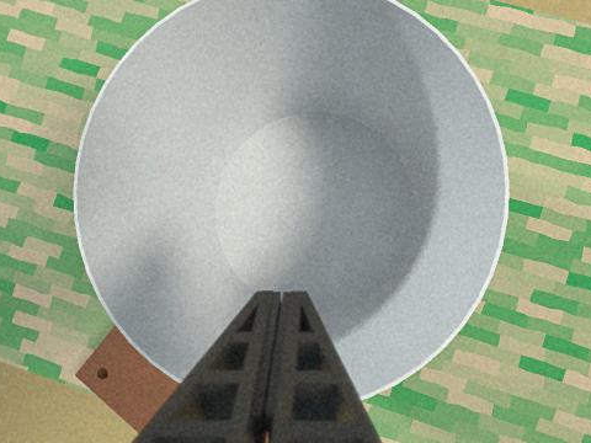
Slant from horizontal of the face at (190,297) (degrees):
86
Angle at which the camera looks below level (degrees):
82
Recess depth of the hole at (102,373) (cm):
0.7
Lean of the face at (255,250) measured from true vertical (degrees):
90
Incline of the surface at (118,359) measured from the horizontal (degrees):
0
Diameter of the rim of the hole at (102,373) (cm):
0.7
